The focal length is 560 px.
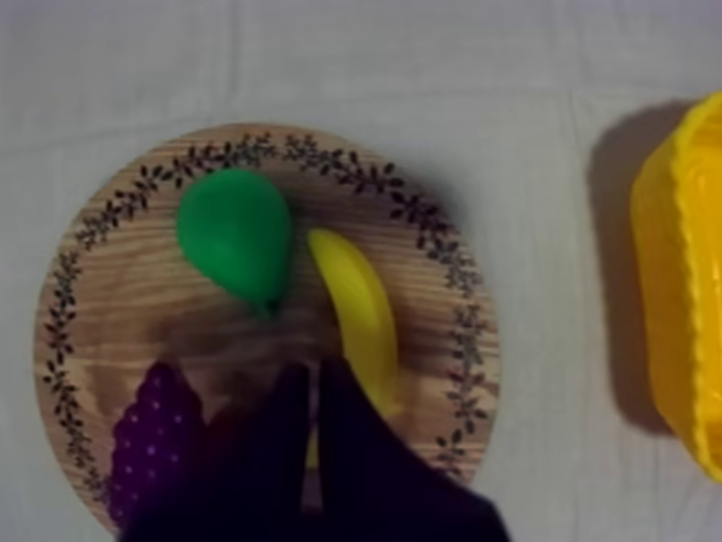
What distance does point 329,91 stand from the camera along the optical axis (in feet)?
1.131

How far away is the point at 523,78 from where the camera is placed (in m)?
0.344

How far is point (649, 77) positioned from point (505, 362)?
0.226 m

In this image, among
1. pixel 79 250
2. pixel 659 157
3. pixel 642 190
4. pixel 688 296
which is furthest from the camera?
pixel 79 250

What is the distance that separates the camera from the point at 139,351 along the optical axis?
33.7 centimetres

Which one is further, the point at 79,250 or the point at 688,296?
the point at 79,250

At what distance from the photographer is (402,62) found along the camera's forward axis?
1.133 feet

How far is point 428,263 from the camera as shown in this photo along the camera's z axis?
328 mm

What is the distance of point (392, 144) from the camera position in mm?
342

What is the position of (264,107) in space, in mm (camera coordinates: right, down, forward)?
(-61, -105, 345)

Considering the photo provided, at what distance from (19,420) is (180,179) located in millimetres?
210

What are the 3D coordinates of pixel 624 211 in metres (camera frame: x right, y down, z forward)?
(0.174, -0.039, 0.338)

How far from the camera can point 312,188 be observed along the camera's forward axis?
1.092ft

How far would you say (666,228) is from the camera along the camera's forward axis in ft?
0.831

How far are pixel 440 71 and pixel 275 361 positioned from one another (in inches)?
8.31

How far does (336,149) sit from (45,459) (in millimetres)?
293
